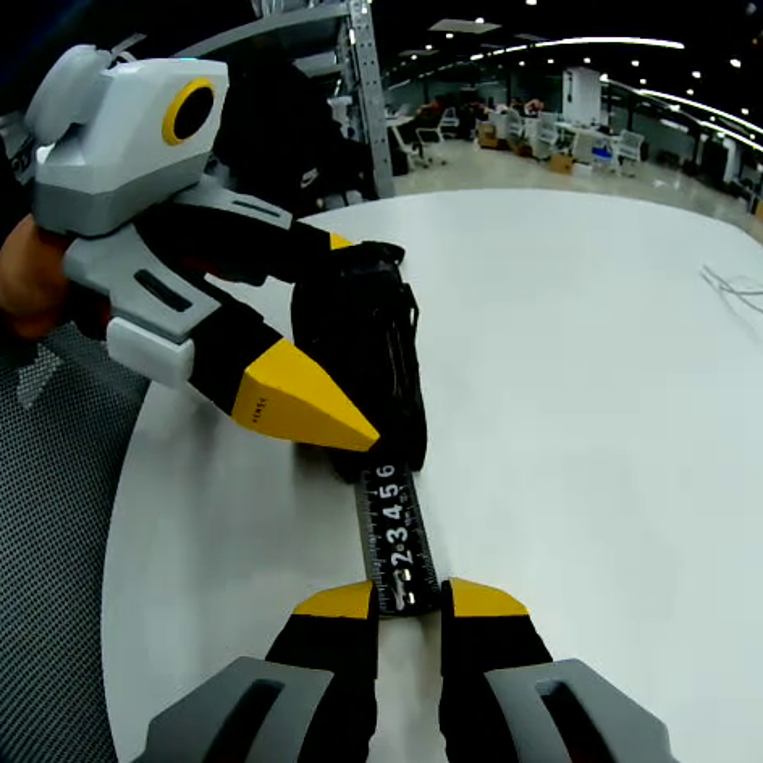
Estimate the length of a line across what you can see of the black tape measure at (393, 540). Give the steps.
Actual span ~ 2.2 cm
Endpoints: (364, 548), (424, 533)
Span in the image = sqrt((424 - 364)**2 + (548 - 533)**2) = 62 px
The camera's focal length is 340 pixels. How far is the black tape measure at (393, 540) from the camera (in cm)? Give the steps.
Depth = focal length * actual span / span in the image = 340 * 2.2 / 62 = 12.1 cm
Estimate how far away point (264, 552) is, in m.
0.14
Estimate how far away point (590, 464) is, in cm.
15.4
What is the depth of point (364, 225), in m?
0.37
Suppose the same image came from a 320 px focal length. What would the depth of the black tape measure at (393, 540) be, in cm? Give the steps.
Depth = focal length * actual span / span in the image = 320 * 2.2 / 62 = 11.4 cm
